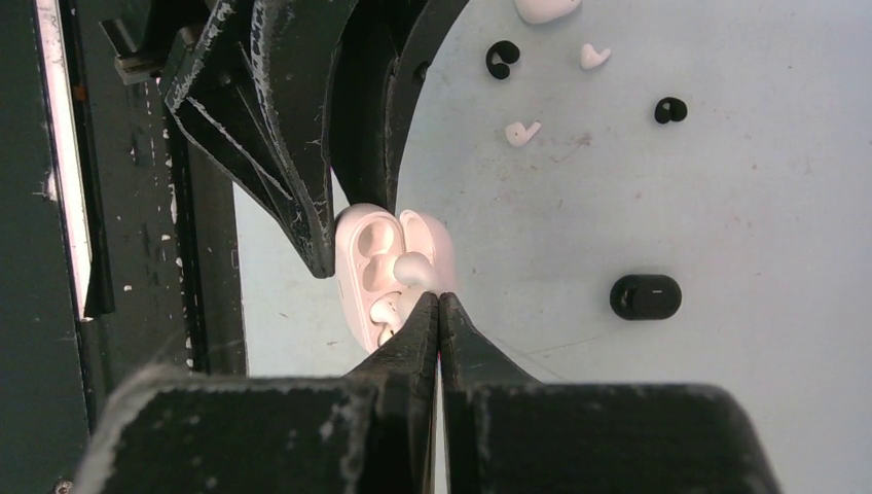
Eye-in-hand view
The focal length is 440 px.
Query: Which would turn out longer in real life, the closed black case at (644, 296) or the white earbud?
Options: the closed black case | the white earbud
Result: the closed black case
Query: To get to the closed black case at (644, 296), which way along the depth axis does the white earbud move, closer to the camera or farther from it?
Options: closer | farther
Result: farther
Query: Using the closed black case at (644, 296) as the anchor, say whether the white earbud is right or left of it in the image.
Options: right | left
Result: left
